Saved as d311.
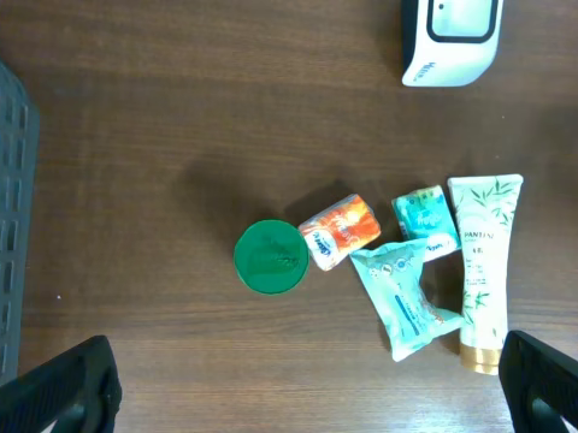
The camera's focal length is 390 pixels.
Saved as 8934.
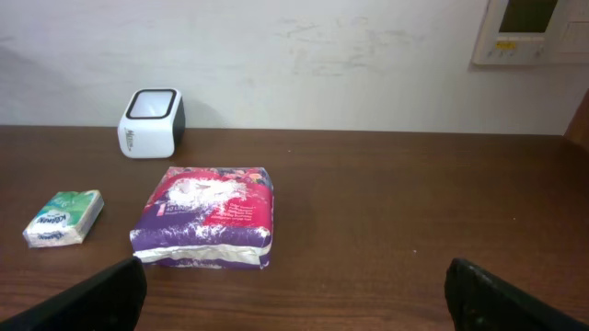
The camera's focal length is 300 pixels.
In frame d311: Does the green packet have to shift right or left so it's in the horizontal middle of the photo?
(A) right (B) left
B
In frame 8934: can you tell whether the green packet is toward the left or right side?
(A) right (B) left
B
